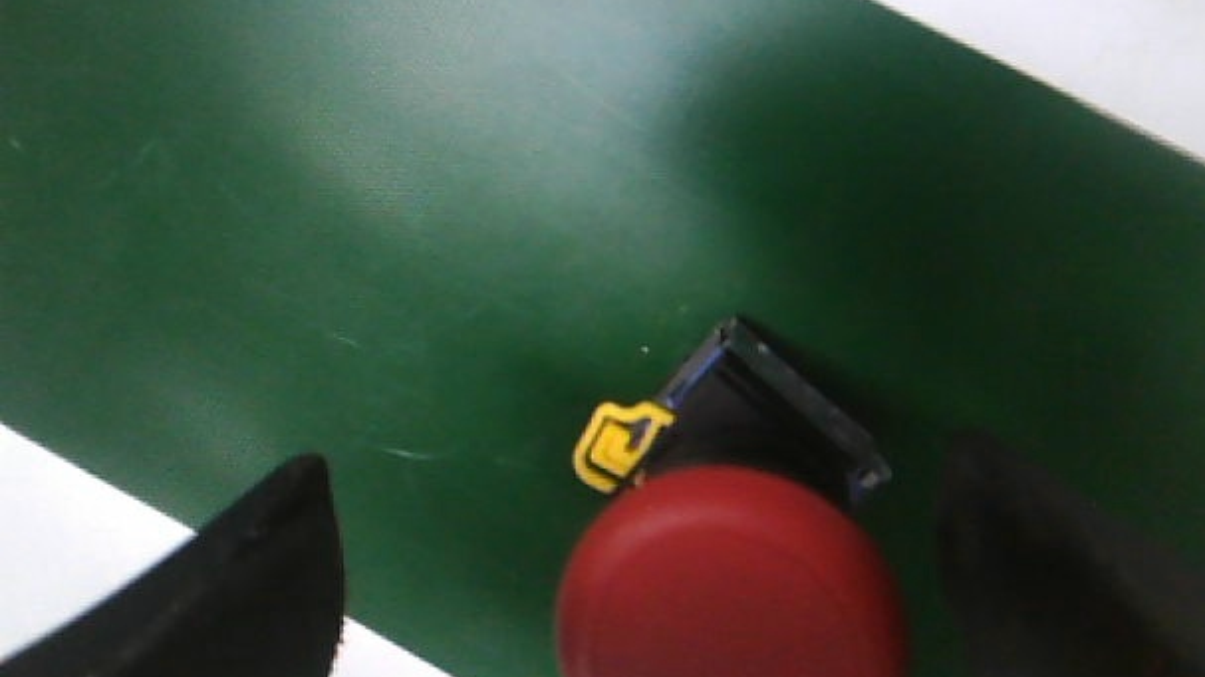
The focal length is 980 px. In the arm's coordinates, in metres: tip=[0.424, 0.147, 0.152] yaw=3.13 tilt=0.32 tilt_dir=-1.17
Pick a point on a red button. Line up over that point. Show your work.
Red button: at (729, 620)
Spot straight below the gripper: (653, 523)
Gap right in the image ≈ 0.010 m
Gap up in the image ≈ -0.008 m
Image right, in the arm's axes = (cos(yaw), sin(yaw)) = (cos(3.13), sin(3.13)) = (-1.000, 0.012)
Image up, in the arm's axes = (-sin(yaw), cos(yaw)) = (-0.012, -1.000)
Move = gap right × image right + gap up × image up = 0.010 × (-1.000, 0.012) + (-0.008) × (-0.012, -1.000) = (-0.010, 0.008) m
Target = tip + move = (0.424, 0.147) + (-0.010, 0.008) = (0.414, 0.155) m
Length of the move = √((-0.010)² + 0.008²) = 0.013 m
Lined up before moving (within 0.02 m)? 0.013 < 0.02, so yes
